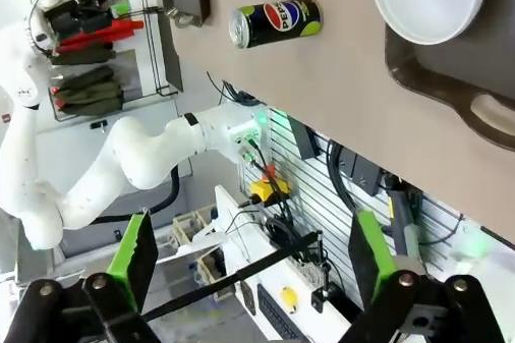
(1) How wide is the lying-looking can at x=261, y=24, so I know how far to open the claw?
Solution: Looks like 4.8 cm.
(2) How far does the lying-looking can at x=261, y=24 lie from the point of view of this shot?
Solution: 43.6 cm or so.
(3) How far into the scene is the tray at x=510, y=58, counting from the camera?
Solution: Approximately 25.8 cm.
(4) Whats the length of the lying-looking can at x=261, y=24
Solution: About 12.4 cm, I think.
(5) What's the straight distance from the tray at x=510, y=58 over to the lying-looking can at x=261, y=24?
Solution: 28.2 cm
